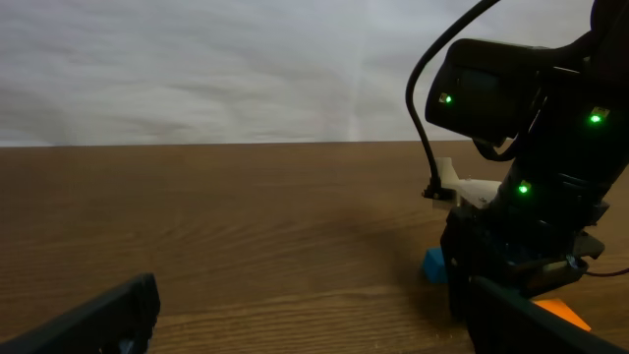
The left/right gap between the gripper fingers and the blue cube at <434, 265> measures 125 mm right.
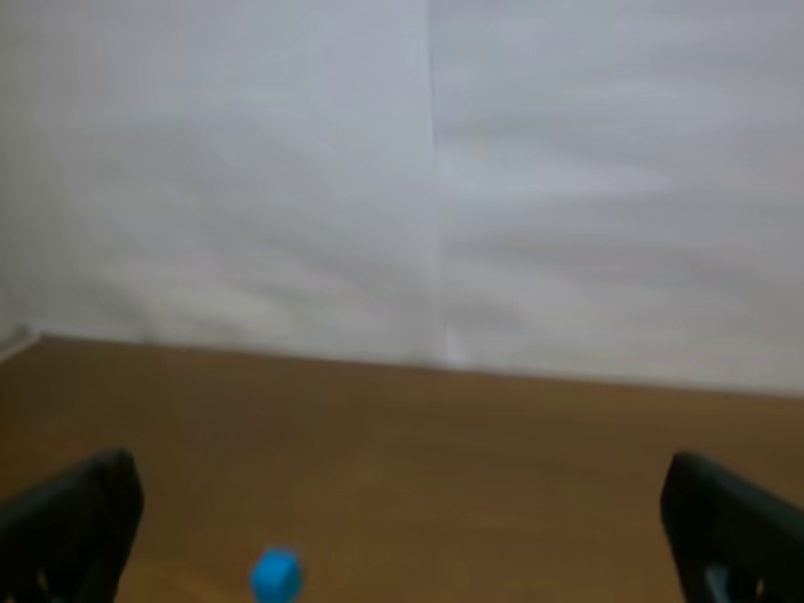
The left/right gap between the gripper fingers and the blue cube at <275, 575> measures 94 mm left.
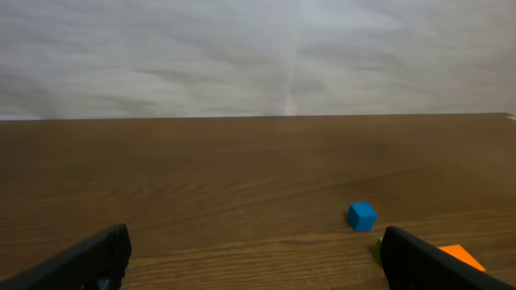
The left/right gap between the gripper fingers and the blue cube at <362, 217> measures 130 mm right.
